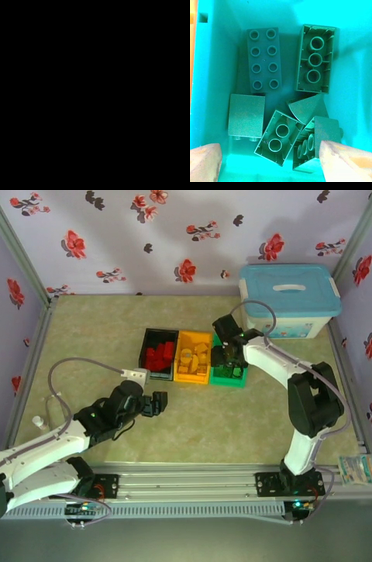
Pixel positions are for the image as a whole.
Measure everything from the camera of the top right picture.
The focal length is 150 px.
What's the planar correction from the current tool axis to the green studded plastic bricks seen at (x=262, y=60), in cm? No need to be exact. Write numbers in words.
left one centimetre; up four centimetres
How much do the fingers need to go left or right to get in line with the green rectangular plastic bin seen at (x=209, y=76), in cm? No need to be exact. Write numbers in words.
left four centimetres
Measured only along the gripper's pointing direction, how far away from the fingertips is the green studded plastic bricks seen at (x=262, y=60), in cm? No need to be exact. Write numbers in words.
eight centimetres
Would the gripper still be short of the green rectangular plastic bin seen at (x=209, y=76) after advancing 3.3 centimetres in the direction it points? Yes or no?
no
